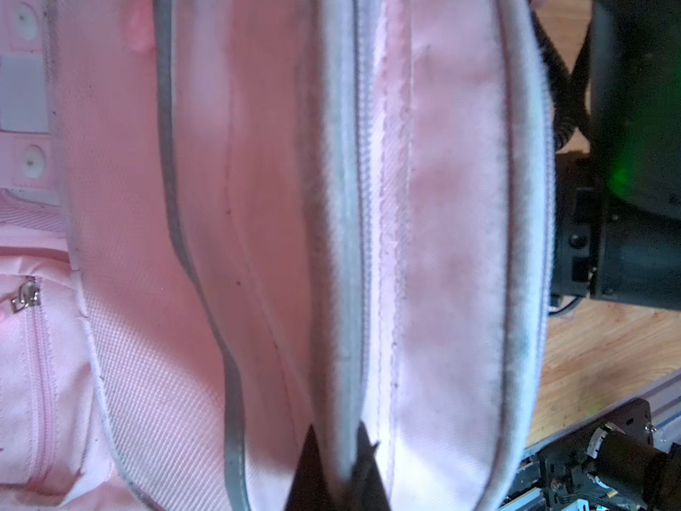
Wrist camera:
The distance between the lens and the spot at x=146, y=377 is 6.3 inches.
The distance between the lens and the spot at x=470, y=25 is 2.7 inches.
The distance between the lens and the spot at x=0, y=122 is 6.9 inches.
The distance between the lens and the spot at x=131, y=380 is 6.4 inches.
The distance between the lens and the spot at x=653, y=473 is 15.4 inches.
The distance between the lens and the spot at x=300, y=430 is 3.8 inches.
